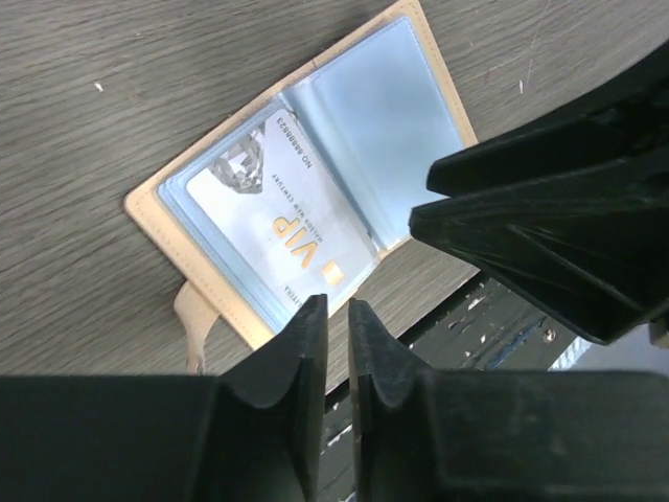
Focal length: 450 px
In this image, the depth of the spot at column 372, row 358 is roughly 9 cm.
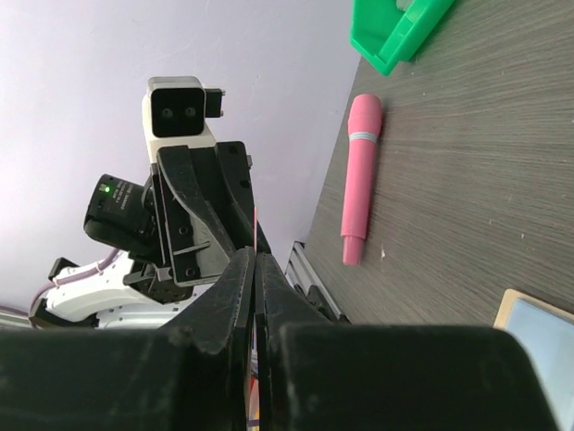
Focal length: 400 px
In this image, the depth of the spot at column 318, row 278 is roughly 66 cm.
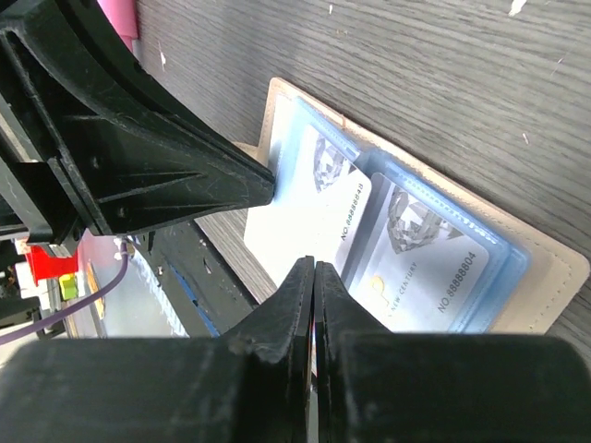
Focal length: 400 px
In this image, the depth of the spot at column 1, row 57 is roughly 13 cm.
